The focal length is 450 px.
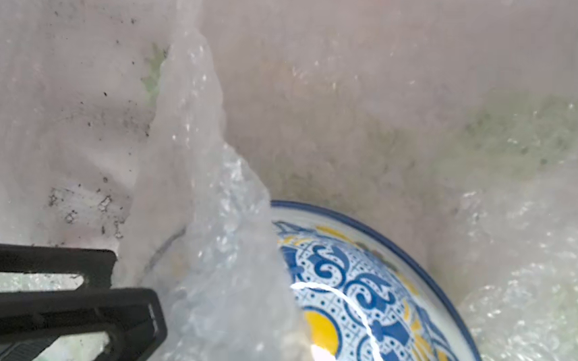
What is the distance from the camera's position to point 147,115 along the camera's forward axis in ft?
0.68

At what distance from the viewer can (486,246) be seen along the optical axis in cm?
17.3

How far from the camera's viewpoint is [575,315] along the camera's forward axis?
0.17 m

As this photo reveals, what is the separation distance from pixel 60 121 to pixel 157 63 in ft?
0.20

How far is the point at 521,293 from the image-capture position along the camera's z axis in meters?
0.17

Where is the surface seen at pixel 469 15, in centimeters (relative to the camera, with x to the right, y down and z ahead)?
(6.3, -5.4, 16.7)

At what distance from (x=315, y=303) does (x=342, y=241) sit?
2.1 centimetres

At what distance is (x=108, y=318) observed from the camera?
0.13m

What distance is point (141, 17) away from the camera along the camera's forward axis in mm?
203

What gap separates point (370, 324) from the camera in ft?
0.48

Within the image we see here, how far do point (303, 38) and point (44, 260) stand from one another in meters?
0.14

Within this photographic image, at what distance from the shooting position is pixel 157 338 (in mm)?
138

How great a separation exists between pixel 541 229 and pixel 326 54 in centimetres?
9.9

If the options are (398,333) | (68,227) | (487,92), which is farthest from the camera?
(68,227)

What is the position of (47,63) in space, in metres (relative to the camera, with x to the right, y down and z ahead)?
(-0.121, -0.054, 0.220)

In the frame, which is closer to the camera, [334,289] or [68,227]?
[334,289]

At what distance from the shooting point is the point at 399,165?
0.18 meters

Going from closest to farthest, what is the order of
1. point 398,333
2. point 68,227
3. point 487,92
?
point 398,333 < point 487,92 < point 68,227

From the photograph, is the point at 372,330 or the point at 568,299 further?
the point at 568,299

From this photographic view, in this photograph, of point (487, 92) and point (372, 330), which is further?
point (487, 92)

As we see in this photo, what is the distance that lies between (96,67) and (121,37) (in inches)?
0.76

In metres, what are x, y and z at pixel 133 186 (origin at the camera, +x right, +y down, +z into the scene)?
(-0.076, 0.003, 0.214)

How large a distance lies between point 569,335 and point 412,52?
0.11 meters
